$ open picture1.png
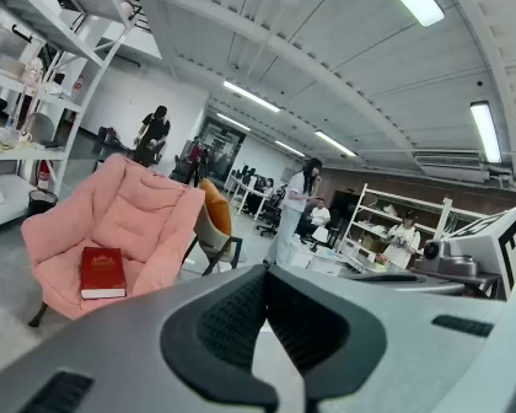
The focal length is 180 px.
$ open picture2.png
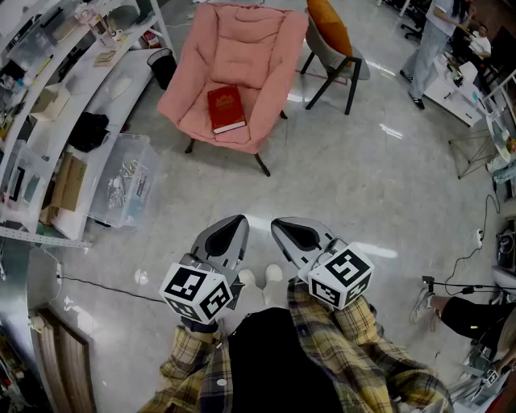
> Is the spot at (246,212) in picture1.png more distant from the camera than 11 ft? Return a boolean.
True
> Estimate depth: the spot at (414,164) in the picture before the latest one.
10.6 ft.
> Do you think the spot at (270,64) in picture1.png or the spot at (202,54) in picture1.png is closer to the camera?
The spot at (270,64) in picture1.png.
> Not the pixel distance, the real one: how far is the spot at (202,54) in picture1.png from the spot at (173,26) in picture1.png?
2.6 ft.
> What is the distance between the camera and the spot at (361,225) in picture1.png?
12.7 ft.
